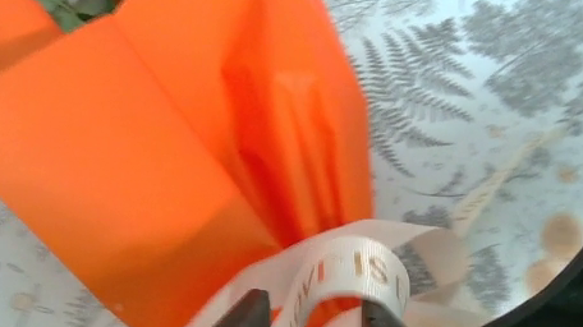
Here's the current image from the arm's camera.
Input: What's the distance from my viewpoint to the orange paper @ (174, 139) in millimeters?
Output: 185 mm
Input: side-to-side offset of the orange paper from fingertips
(in millimeters)
Output: 52 mm left
